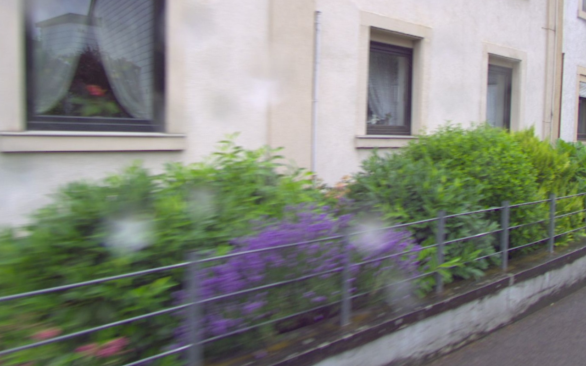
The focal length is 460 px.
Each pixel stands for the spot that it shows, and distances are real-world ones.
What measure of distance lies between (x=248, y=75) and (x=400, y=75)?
292 cm

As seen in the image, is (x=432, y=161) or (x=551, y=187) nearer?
(x=432, y=161)

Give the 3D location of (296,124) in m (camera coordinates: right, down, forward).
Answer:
(0.05, -0.64, 5.16)

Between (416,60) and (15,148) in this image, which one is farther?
(416,60)

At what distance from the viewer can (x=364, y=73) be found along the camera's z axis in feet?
20.7

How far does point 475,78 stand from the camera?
7096 millimetres

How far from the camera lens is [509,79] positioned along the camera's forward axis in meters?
8.04

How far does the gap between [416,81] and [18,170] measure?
499cm

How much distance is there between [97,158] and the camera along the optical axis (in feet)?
13.2

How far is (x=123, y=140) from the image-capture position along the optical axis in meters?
4.11

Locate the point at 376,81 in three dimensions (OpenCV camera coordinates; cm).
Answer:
(125, -145, 667)

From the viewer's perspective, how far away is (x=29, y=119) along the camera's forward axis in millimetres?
3731

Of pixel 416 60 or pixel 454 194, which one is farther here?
pixel 416 60

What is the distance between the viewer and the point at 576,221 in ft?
16.7

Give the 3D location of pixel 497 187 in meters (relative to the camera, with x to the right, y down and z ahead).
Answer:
(1.87, 0.04, 4.10)

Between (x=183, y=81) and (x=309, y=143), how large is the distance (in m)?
1.61

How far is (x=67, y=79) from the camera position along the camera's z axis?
4060 millimetres

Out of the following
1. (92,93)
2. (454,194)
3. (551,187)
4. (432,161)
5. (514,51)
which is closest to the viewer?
(454,194)

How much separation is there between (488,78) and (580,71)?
2540 millimetres

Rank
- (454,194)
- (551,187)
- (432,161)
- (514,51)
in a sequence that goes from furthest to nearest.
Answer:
(514,51), (551,187), (432,161), (454,194)

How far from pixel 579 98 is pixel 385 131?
224 inches

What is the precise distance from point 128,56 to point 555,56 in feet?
25.8

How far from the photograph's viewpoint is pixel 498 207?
402 cm
